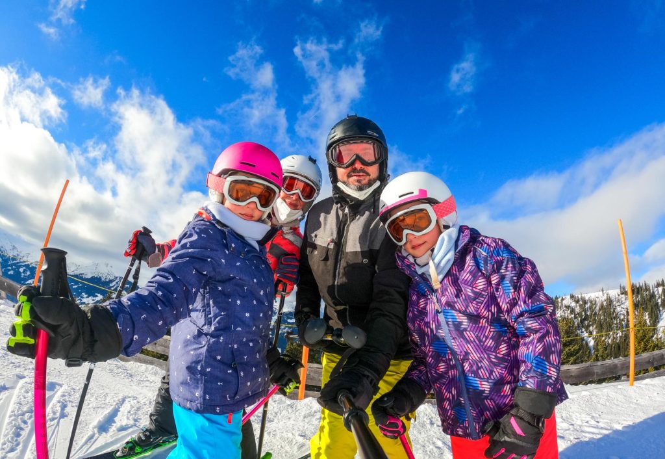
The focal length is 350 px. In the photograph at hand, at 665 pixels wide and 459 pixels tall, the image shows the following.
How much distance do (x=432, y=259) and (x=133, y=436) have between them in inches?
141

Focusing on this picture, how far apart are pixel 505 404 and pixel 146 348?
25.7ft

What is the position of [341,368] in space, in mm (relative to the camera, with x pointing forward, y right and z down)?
(2451, 66, 971)

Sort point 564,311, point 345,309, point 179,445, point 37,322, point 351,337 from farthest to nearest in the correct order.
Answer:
point 564,311 > point 345,309 > point 351,337 > point 179,445 > point 37,322

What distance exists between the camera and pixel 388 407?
238cm

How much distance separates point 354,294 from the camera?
301cm

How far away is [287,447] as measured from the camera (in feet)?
13.5

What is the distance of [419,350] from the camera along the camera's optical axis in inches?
102

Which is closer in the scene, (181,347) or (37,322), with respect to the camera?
(37,322)

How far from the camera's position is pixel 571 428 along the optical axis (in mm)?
4465

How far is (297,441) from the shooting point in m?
4.24

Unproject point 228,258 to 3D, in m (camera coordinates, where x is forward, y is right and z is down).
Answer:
(2.06, -0.61, 0.17)

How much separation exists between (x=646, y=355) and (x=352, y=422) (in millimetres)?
9035

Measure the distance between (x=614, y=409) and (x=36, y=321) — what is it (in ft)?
22.2

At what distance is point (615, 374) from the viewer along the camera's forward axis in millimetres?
7297

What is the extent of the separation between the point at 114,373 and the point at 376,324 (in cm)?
536

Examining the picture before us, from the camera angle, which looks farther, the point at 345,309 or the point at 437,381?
the point at 345,309

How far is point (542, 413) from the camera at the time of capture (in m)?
1.86

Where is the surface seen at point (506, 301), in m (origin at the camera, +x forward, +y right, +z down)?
(2.10, 1.04, 0.43)

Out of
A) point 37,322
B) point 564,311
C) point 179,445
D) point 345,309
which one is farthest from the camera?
point 564,311

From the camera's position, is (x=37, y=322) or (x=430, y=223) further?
(x=430, y=223)

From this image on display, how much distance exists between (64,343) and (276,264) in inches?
94.5

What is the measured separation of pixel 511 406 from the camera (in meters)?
2.13
